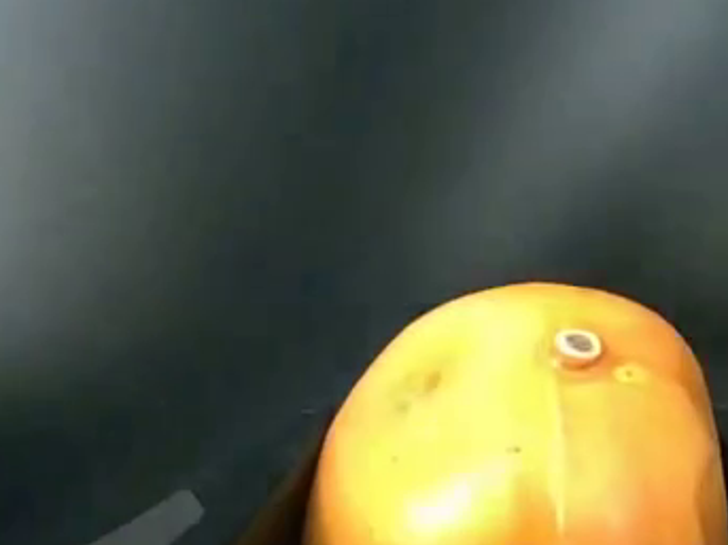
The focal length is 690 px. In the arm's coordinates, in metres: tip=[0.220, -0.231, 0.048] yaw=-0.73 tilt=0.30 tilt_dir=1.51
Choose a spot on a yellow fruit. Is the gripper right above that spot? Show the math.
Yellow fruit: at (512, 514)
Where the gripper would land: (505, 438)
Offset right in the image ≈ 0.005 m
Offset up in the image ≈ 0.005 m, after correcting for the viewing angle (in raw pixels, the point is below the landing spot)
Image right, in the arm's axes = (cos(yaw), sin(yaw)) = (cos(-0.73), sin(-0.73)) = (0.745, -0.667)
Image up, in the arm's axes = (-sin(yaw), cos(yaw)) = (0.667, 0.745)
Move = offset right × image right + offset up × image up = 0.005 × (0.745, -0.667) + 0.005 × (0.667, 0.745) = (0.007, 0.000) m
New position = tip + move = (0.220, -0.231) + (0.007, 0.000) = (0.227, -0.231) m
Distance to move = √(0.007² + 0.000²) = 0.007 m
Lined up (within 0.02 m)? 0.007 < 0.02, so yes
